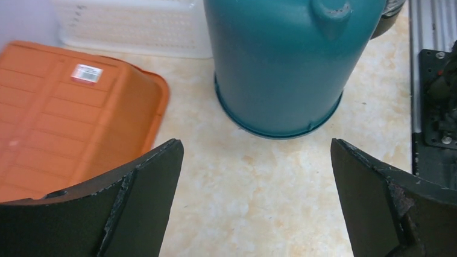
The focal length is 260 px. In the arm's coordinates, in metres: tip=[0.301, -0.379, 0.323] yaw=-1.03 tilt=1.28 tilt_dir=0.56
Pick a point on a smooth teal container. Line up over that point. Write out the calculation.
Smooth teal container: at (293, 15)
Spot straight below the gripper: (266, 198)
Gap right in the image ≈ 0.032 m
Gap up in the image ≈ 0.127 m
Image right, in the arm's axes = (cos(yaw), sin(yaw)) = (cos(-1.03), sin(-1.03)) = (0.515, -0.857)
Image up, in the arm's axes = (-sin(yaw), cos(yaw)) = (0.857, 0.515)
Move = gap right · image right + gap up · image up = 0.032 · (0.515, -0.857) + 0.127 · (0.857, 0.515) = (0.125, 0.038) m
Target = tip + move = (0.301, -0.379) + (0.125, 0.038) = (0.426, -0.341) m
Distance to move = √(0.125² + 0.038²) = 0.131 m
Already lined up (within 0.02 m)? 0.131 ≥ 0.02, so no
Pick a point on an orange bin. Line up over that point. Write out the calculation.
Orange bin: at (81, 104)
Spot straight below the gripper: (266, 198)
Gap right in the image ≈ -0.264 m
Gap up in the image ≈ 0.118 m
Image right, in the arm's axes = (cos(yaw), sin(yaw)) = (cos(-1.03), sin(-1.03)) = (0.515, -0.857)
Image up, in the arm's axes = (-sin(yaw), cos(yaw)) = (0.857, 0.515)
Move = gap right · image right + gap up · image up = -0.264 · (0.515, -0.857) + 0.118 · (0.857, 0.515) = (-0.035, 0.287) m
Target = tip + move = (0.301, -0.379) + (-0.035, 0.287) = (0.266, -0.092) m
Distance to move = √((-0.035)² + 0.287²) = 0.289 m
Already lined up (within 0.02 m)? 0.289 ≥ 0.02, so no
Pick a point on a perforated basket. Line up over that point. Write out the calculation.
Perforated basket: at (129, 9)
Spot straight below the gripper: (266, 198)
Gap right in the image ≈ -0.234 m
Gap up in the image ≈ 0.307 m
Image right, in the arm's axes = (cos(yaw), sin(yaw)) = (cos(-1.03), sin(-1.03)) = (0.515, -0.857)
Image up, in the arm's axes = (-sin(yaw), cos(yaw)) = (0.857, 0.515)
Move = gap right · image right + gap up · image up = -0.234 · (0.515, -0.857) + 0.307 · (0.857, 0.515) = (0.143, 0.359) m
Target = tip + move = (0.301, -0.379) + (0.143, 0.359) = (0.444, -0.020) m
Distance to move = √(0.143² + 0.359²) = 0.386 m
Already lined up (within 0.02 m)? 0.386 ≥ 0.02, so no
